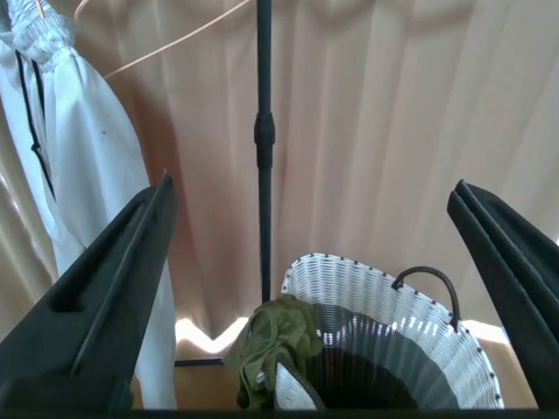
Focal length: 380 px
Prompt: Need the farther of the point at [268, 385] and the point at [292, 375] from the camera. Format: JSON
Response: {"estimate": "point at [268, 385]"}

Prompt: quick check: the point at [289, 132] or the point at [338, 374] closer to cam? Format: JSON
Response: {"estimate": "point at [289, 132]"}

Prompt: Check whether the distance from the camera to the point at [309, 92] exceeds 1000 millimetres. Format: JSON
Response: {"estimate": false}

